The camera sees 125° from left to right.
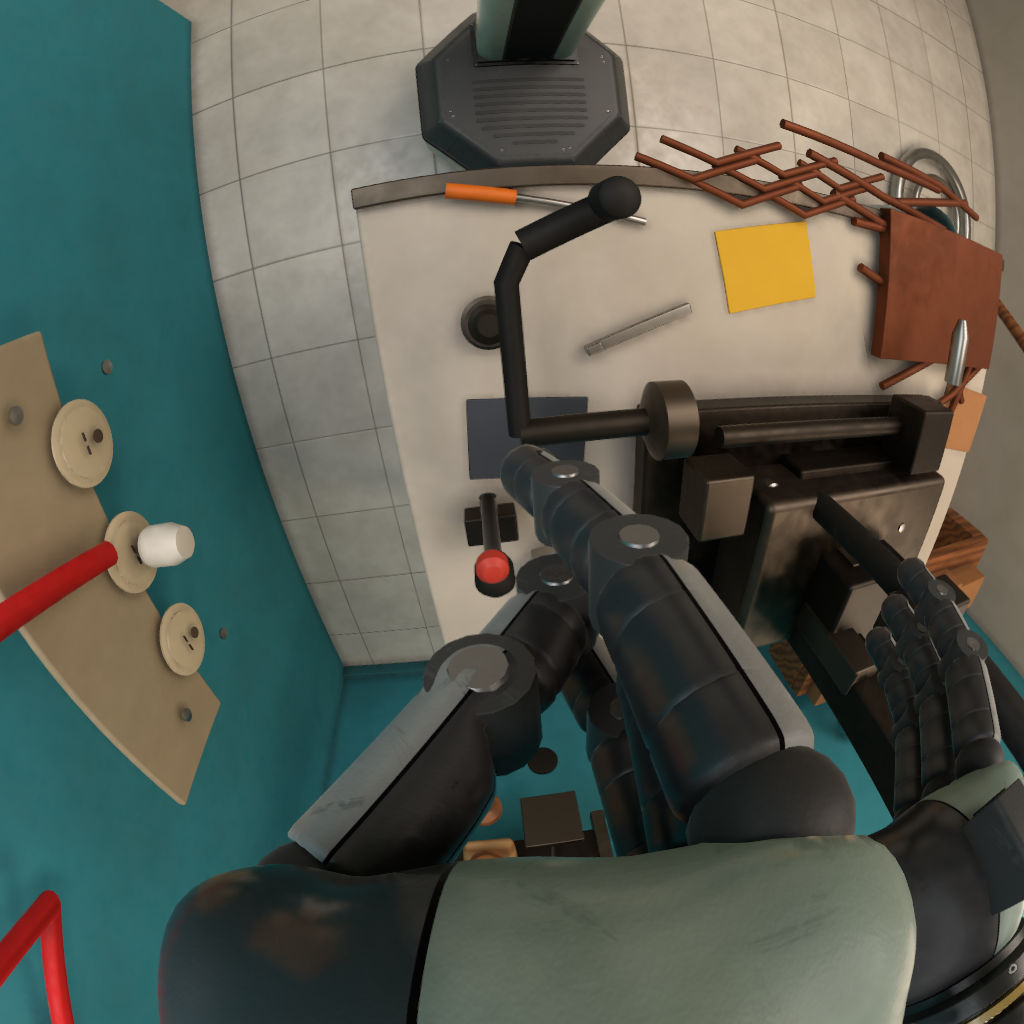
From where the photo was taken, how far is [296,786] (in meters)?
1.300

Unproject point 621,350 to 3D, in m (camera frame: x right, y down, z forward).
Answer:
(0.159, -0.235, 0.640)

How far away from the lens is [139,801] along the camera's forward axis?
0.609 m

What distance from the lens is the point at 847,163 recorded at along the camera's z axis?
1.046 metres

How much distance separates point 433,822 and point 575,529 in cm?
5.7

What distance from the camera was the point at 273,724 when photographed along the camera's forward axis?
4.175 feet

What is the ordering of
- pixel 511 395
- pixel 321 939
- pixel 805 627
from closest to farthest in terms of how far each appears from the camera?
1. pixel 321 939
2. pixel 511 395
3. pixel 805 627

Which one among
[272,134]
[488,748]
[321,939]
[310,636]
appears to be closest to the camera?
[321,939]

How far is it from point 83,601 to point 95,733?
0.289 metres

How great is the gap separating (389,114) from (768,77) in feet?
4.087

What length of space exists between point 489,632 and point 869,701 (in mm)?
746

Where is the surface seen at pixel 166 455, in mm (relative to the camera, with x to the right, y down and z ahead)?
(-865, -141, 943)

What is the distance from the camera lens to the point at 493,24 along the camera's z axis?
0.551 meters

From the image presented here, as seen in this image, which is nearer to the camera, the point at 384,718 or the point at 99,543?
the point at 99,543

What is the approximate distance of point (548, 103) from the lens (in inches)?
31.77

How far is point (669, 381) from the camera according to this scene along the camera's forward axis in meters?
0.540

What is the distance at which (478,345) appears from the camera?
0.612 meters

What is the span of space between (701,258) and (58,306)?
116.1cm

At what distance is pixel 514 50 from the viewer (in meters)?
0.677

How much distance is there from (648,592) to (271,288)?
5.000ft

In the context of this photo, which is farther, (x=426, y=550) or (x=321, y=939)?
(x=426, y=550)

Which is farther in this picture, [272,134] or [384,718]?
[384,718]

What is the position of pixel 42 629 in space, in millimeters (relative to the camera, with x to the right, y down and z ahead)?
(-688, 172, 421)
